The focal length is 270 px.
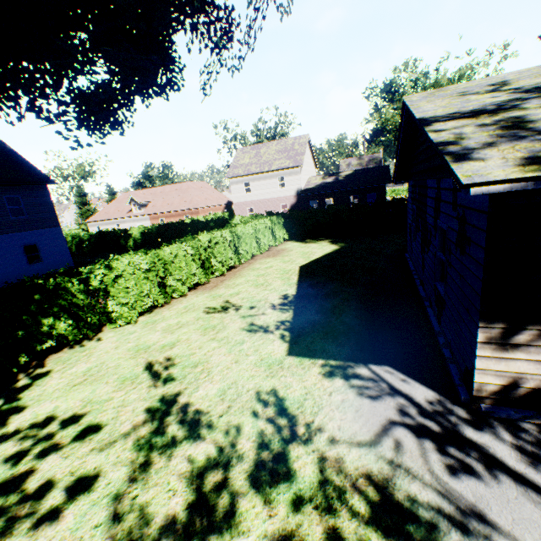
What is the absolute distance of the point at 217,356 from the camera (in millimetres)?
6840

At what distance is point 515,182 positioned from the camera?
7.68 feet

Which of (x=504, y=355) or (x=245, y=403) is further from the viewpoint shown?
(x=245, y=403)

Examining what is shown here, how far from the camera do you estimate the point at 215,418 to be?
4879mm

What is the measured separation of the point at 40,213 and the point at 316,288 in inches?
888

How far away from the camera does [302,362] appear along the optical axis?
242 inches

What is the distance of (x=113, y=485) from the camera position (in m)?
3.89

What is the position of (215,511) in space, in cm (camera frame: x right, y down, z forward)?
(-68, 303, 339)

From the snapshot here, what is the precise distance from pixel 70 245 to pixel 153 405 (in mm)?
35827

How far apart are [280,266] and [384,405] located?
10.4 m

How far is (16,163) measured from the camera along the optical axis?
68.5 feet

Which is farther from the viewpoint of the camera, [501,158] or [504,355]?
[504,355]

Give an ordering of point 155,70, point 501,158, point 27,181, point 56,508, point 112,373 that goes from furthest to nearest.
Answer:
point 27,181
point 155,70
point 112,373
point 56,508
point 501,158

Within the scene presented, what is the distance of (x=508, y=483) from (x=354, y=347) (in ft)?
11.0

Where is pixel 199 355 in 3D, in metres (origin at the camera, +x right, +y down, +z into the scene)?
(-1.82, 2.19, 6.99)

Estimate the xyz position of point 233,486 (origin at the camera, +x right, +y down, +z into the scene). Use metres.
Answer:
(-0.50, 2.93, 3.67)

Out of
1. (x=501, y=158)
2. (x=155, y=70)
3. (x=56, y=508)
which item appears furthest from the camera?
(x=155, y=70)

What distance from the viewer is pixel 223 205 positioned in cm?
4750

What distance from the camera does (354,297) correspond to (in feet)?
30.7

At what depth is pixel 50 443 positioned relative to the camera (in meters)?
4.80

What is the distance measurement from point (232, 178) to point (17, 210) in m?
23.3

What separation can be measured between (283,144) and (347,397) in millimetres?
38545

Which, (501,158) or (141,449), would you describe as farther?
(141,449)
